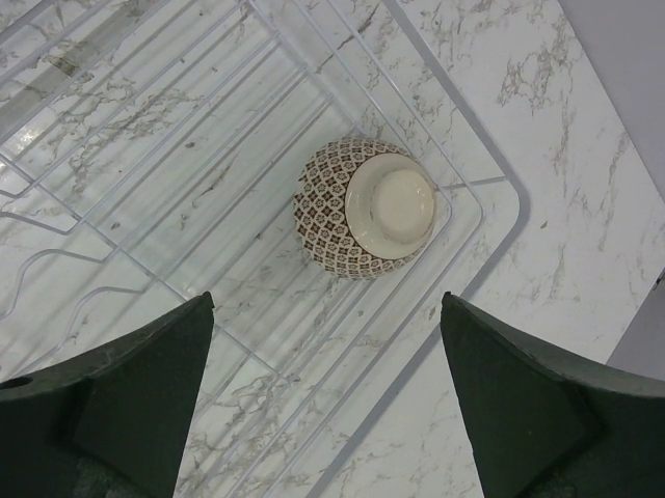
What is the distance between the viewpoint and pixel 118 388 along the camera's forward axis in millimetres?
84

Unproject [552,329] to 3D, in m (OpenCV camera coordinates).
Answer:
(0.263, 0.094, 0.478)

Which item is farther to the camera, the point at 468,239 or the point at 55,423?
the point at 468,239

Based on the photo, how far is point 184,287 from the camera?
307 mm

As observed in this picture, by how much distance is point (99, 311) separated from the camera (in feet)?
0.94

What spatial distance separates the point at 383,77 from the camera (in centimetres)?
35.5

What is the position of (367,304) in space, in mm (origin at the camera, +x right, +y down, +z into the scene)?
(34, 50, 372)

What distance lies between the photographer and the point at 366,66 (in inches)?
13.68

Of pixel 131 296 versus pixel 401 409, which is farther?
pixel 401 409

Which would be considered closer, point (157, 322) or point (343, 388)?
point (157, 322)

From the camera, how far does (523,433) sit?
0.09 meters

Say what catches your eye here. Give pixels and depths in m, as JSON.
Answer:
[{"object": "brown-patterned bowl", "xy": [364, 208], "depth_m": 0.267}]

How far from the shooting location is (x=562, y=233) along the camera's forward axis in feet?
1.53

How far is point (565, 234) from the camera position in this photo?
47.1cm

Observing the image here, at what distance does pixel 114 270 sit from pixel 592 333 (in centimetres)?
54.2

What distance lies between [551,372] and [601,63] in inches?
20.22

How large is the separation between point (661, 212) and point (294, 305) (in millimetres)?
527

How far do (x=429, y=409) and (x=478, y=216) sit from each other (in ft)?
0.67
